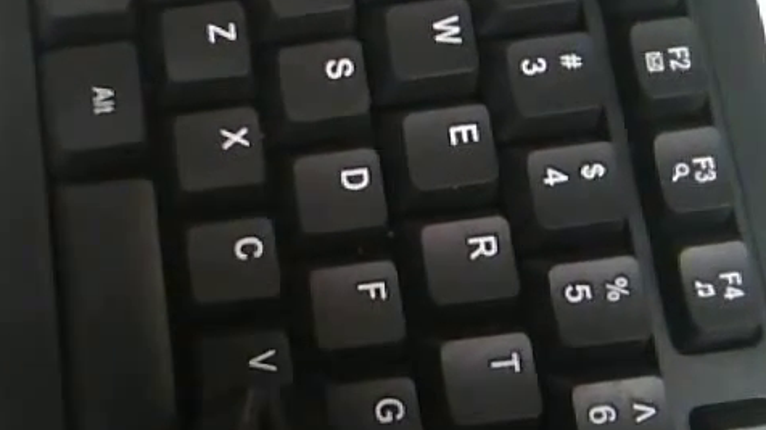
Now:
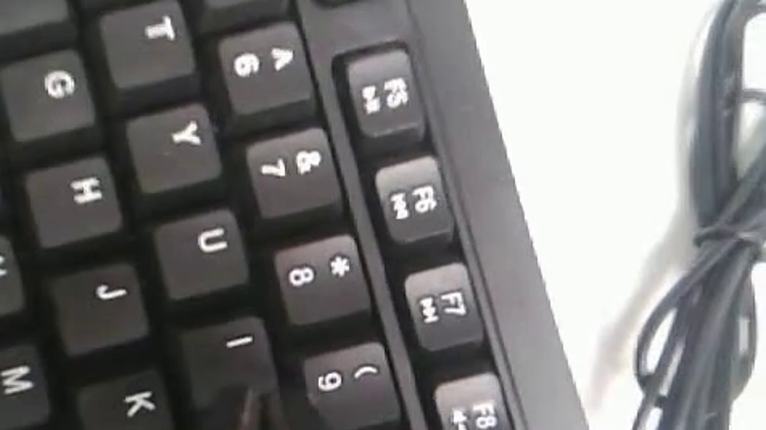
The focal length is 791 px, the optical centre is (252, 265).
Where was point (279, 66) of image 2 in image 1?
[641, 422]
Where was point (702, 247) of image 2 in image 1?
out of view
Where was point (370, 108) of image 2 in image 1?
out of view
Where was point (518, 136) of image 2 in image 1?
out of view
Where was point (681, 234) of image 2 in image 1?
out of view
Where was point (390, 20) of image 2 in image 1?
[765, 376]
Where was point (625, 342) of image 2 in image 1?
out of view
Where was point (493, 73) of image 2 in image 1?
out of view
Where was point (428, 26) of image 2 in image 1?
out of view
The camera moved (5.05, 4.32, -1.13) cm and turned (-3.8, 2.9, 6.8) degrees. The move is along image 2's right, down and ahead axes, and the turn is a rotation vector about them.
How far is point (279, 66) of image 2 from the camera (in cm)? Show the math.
Same point in image 1: (641, 422)
Lens distortion: small
Without the rotation = (641, 422) rotated by (3.8, -2.9, -6.8) degrees = (601, 322)
Parallax in x = 601 − 279 = 322 px
Pixels from centre = 601 − 252 = 349 px
Depth = (focal length × move right − pixels from centre × move ahead) / parallax = (791 × 5.05 − 349 × (-1.13)) / 322 = (3994.55 − (-394.37)) / 322 = 4388.92 / 322 = 13.6 cm
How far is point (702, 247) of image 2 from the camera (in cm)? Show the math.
Same point in image 1: out of view, so can't triangulate
Depth ≈ 15.8 cm
